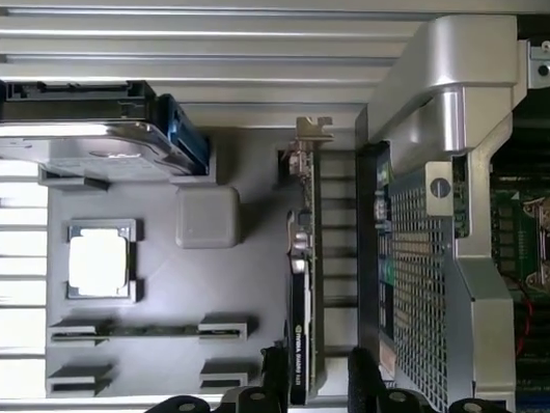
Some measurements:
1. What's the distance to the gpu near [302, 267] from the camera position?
25.2 centimetres.
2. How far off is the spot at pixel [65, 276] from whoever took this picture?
32.1 centimetres.
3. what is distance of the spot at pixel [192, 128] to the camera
24.5 centimetres.
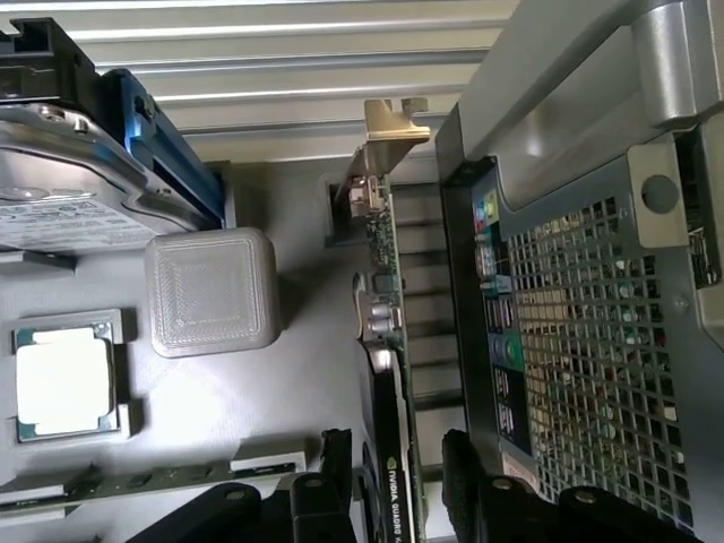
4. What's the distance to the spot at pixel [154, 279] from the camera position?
10.1 centimetres.
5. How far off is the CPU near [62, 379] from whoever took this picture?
21.5 centimetres.
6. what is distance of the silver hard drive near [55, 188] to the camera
12.8 centimetres.
